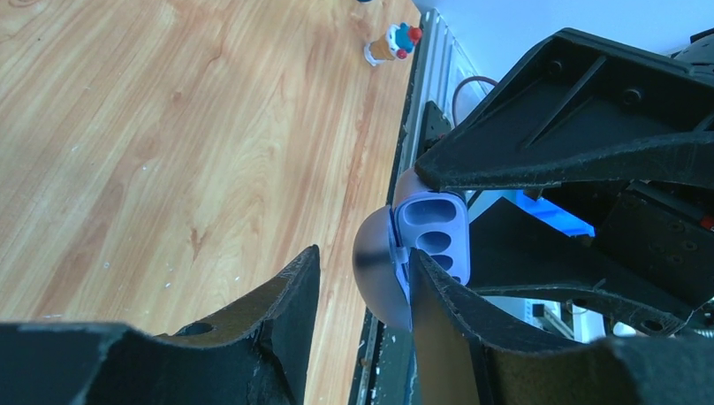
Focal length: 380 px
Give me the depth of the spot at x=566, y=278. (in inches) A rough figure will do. Roughly 7 inches from the viewpoint.
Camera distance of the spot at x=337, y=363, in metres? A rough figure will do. 0.37 metres.
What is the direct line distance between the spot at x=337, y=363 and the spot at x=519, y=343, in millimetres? I'd say 342 millimetres.
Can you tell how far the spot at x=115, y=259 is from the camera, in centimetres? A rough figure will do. That's 25 centimetres.
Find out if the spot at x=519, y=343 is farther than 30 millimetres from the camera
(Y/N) Y
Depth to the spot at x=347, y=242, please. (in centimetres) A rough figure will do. 41 centimetres or so.
